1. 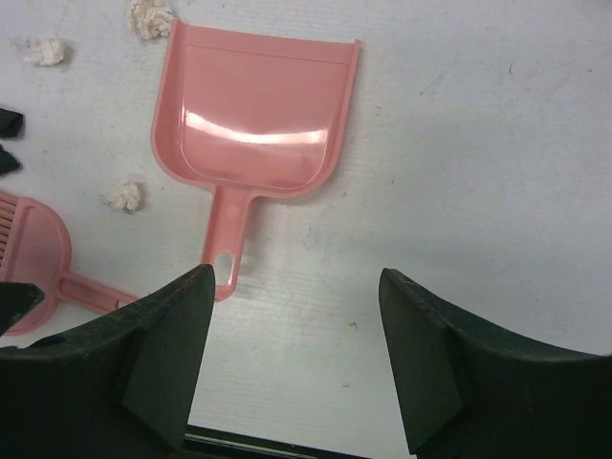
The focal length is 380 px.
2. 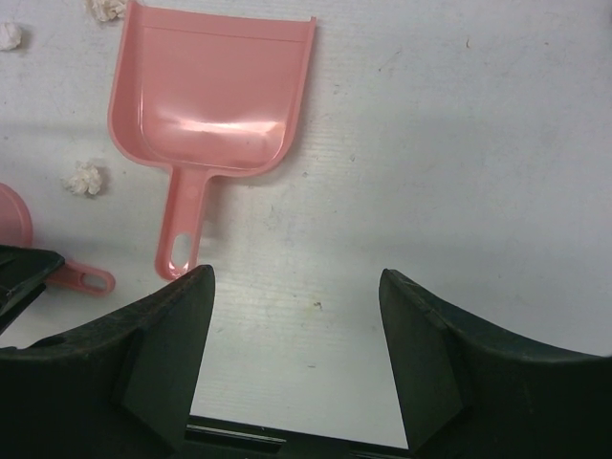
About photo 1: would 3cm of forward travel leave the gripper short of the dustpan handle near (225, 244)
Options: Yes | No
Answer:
Yes
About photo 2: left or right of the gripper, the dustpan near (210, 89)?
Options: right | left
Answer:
left
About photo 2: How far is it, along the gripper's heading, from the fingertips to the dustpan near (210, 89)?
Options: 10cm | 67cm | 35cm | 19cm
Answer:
19cm
